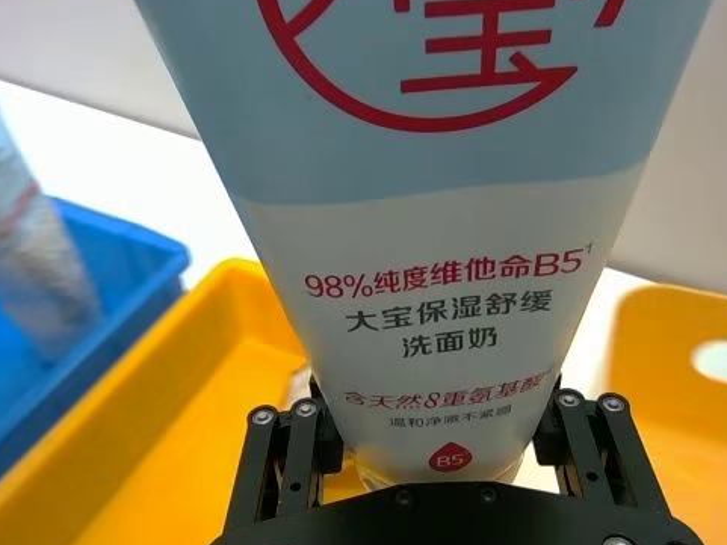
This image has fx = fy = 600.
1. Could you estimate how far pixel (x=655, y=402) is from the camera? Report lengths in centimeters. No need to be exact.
36 cm
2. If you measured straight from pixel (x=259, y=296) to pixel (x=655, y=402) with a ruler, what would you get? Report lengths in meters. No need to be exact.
0.26 m
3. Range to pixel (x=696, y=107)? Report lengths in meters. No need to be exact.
0.39 m
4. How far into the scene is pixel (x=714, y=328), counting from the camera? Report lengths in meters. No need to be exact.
0.32 m
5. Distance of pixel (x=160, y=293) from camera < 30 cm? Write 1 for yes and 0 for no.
0
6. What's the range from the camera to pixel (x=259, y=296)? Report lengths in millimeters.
394 mm
